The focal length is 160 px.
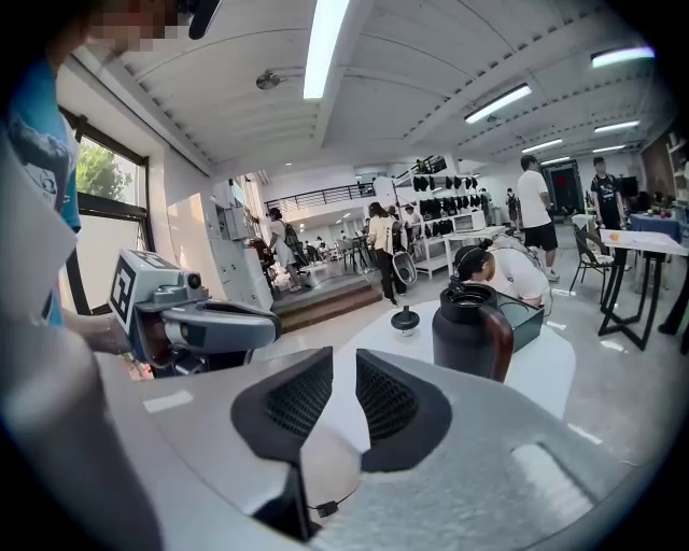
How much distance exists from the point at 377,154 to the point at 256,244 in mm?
3280

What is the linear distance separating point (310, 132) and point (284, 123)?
1.656ft

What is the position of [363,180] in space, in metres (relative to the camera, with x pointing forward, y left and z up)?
(4.689, -0.576, 2.782)

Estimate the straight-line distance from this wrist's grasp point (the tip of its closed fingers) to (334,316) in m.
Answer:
2.236

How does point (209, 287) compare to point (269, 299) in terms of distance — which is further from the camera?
point (269, 299)

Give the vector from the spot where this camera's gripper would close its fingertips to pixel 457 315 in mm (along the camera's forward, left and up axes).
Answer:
(110, -179, -18)

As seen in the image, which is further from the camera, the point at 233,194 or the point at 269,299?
the point at 233,194

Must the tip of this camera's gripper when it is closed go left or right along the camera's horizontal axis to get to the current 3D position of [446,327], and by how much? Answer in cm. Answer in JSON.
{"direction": "right", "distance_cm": 17.3}

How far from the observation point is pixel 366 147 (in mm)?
2659

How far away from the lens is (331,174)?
4.450m

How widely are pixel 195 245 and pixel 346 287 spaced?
2.203 metres

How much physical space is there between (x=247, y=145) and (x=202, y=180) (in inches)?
33.78

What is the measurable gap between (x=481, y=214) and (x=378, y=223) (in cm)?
149.3

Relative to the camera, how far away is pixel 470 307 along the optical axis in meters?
0.199

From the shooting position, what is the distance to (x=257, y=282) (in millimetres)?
2272

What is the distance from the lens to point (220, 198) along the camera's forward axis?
2415 millimetres

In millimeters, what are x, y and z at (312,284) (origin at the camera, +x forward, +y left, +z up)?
(3328, 665, -314)

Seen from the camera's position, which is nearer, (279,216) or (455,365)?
(455,365)

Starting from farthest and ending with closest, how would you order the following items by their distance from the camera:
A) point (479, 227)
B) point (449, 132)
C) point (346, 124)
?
point (449, 132), point (346, 124), point (479, 227)

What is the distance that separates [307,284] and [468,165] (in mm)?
5540

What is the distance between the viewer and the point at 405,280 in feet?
6.630

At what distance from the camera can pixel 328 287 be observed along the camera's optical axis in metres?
2.978

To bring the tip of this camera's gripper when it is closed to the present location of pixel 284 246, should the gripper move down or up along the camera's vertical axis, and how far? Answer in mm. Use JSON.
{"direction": "up", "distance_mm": 449}

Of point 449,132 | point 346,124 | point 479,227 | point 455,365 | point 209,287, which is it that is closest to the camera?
point 455,365

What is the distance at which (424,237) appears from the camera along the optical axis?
251.5 centimetres

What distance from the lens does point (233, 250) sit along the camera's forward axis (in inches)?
67.65

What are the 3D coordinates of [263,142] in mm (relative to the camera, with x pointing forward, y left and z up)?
(2004, 1272, 1983)
